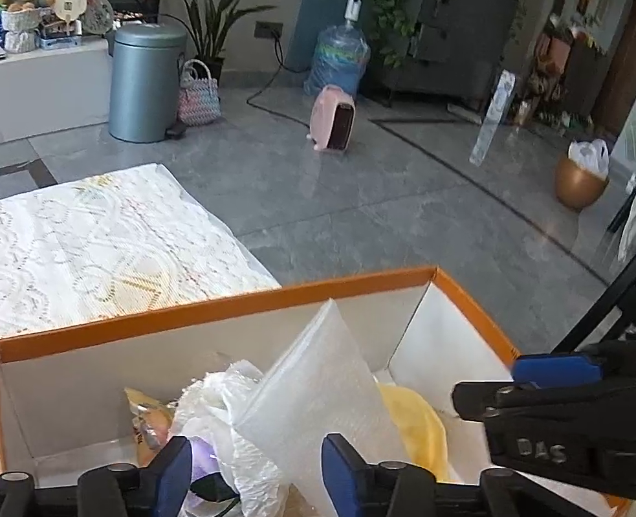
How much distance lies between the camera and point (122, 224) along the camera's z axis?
1.611 ft

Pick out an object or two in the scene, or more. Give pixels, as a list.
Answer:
- white mesh sheet (312, 391)

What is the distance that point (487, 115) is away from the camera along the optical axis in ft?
11.45

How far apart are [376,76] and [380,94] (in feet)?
0.38

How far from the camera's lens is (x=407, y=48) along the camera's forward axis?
2.61 meters

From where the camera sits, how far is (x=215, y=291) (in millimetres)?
443

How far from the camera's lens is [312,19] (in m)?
2.45

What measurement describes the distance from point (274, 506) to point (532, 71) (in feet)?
16.84

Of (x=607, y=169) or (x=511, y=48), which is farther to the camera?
(x=511, y=48)

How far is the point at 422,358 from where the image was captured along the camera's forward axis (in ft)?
1.23

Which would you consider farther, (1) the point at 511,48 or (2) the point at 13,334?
(1) the point at 511,48

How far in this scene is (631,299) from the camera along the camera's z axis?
30.47 inches

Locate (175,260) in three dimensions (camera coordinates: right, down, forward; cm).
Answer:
(-13.9, 0.0, 46.2)

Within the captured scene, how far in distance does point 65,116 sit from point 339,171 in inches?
41.08

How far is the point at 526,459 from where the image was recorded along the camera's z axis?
0.15 m

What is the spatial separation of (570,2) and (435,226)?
4304mm

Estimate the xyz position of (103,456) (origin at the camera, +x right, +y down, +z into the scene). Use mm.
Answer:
(-137, 125, 270)

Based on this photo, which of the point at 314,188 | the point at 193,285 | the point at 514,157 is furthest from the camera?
the point at 514,157
